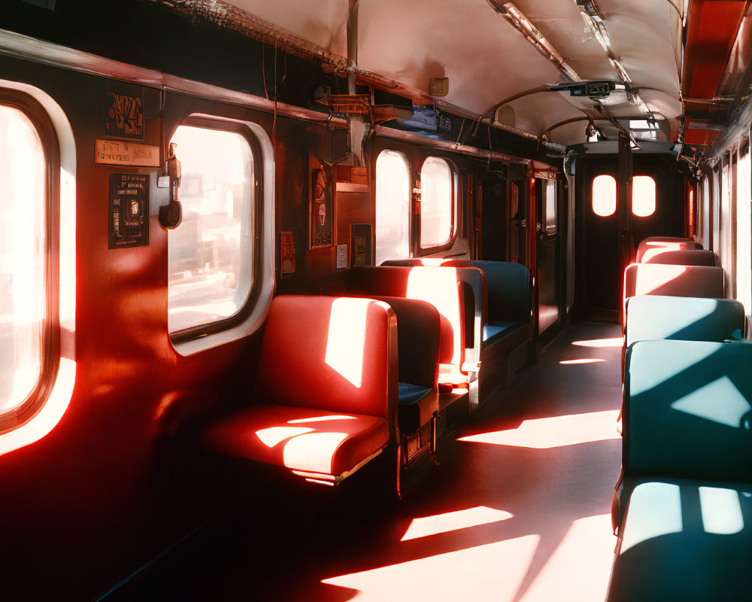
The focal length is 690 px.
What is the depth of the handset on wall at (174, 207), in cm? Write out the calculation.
Opposite edges: (171, 142), (170, 229)
Physical span ≈ 35.1 cm
Span in pixels = sqrt((171 - 170)^2 + (229 - 142)^2) = 87 px
Depth = focal length * physical span / span in pixels = 690 * 35.1 / 87 = 278.4 cm
